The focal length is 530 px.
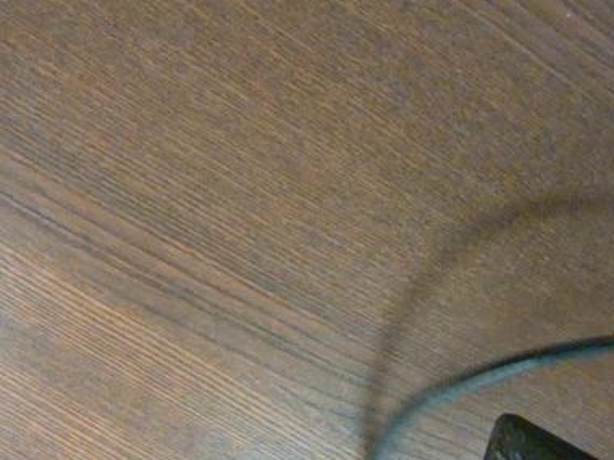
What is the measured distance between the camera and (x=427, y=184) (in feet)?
0.74

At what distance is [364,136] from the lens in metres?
0.22

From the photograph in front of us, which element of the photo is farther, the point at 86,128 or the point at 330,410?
the point at 330,410

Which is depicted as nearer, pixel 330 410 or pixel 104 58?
pixel 104 58

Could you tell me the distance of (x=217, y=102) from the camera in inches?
8.30

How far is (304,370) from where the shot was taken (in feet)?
0.74

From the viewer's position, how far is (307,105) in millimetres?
216

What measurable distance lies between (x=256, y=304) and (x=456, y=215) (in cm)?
9.1

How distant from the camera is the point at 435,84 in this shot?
22.2 centimetres

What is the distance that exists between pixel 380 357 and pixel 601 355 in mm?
97

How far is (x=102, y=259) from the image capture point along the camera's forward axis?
209 mm

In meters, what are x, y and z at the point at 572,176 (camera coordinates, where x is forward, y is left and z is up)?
(0.232, -0.109, 0.022)

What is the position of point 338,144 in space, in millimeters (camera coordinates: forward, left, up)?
(219, -12, 35)

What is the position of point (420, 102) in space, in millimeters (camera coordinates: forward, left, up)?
(222, -45, 51)

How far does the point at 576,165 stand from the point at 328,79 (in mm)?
109

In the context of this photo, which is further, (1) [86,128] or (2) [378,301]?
(2) [378,301]

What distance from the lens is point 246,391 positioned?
0.22 m

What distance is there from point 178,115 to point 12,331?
4.52 inches

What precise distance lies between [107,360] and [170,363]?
2.7 centimetres

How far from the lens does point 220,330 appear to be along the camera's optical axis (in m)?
0.22

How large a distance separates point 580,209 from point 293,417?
0.493 feet
